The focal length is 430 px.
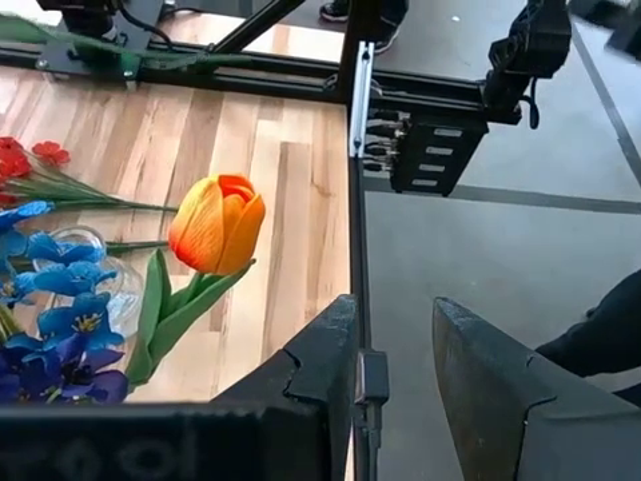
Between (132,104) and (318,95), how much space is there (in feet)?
0.855

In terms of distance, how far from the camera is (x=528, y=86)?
0.626 m

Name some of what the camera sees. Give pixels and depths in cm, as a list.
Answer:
- orange tulip [217, 223]: 16.8 cm

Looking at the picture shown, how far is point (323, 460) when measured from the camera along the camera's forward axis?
6.3 cm

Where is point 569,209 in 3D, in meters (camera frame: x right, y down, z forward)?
(1.068, -0.135, 1.757)

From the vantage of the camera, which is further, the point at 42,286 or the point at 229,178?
the point at 42,286

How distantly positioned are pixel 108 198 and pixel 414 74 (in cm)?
48.9

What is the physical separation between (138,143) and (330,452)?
59.2 centimetres

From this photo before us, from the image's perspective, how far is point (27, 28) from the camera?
0.652m

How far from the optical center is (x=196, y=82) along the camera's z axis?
64.9 cm

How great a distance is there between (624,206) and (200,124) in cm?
192.3

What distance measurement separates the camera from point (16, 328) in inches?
8.13

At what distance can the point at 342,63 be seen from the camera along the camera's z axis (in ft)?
2.021

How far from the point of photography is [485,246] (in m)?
1.615

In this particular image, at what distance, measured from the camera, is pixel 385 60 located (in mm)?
2138

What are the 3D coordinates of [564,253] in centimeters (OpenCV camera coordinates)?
(97.1, 5.0, 163.5)

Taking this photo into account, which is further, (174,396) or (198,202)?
(174,396)

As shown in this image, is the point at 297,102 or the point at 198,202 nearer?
the point at 198,202
